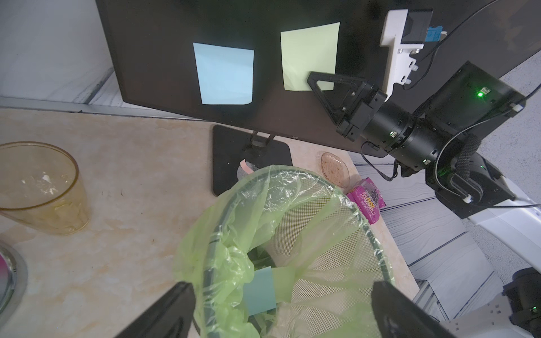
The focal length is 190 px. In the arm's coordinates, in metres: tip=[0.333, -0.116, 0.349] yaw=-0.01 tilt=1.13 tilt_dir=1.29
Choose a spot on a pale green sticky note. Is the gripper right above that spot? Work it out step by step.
Pale green sticky note: pixel (307, 52)
Going straight down, the gripper lands at: (227, 292)
Gap right in the image: about 0.047 m
Gap up in the image: about 0.252 m
Image right, in the arm's axes = (cos(yaw), sin(yaw)) = (cos(-0.01), sin(-0.01)) = (1.000, -0.010)
Image up, in the arm's axes = (-sin(yaw), cos(yaw)) = (0.010, 1.000)
Move = gap right * image right + gap up * image up = 0.047 * (1.000, -0.010) + 0.252 * (0.010, 1.000) = (0.050, 0.252) m
Target = tip + move = (0.333, -0.116) + (0.050, 0.252) = (0.383, 0.136) m
Length of the move = sqrt(0.050^2 + 0.252^2) = 0.257 m
Lined up (within 0.02 m)? 0.257 >= 0.02, so no
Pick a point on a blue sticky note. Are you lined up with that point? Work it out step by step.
Blue sticky note: pixel (225, 76)
Going straight down, the gripper lands at: (227, 292)
Gap right in the image: about -0.038 m
Gap up in the image: about 0.249 m
Image right, in the arm's axes = (cos(yaw), sin(yaw)) = (cos(-0.01), sin(-0.01)) = (1.000, -0.010)
Image up, in the arm's axes = (-sin(yaw), cos(yaw)) = (0.010, 1.000)
Move = gap right * image right + gap up * image up = -0.038 * (1.000, -0.010) + 0.249 * (0.010, 1.000) = (-0.036, 0.249) m
Target = tip + move = (0.333, -0.116) + (-0.036, 0.249) = (0.297, 0.133) m
Length of the move = sqrt((-0.036)^2 + 0.249^2) = 0.252 m
Lined up (within 0.02 m)? 0.252 >= 0.02, so no
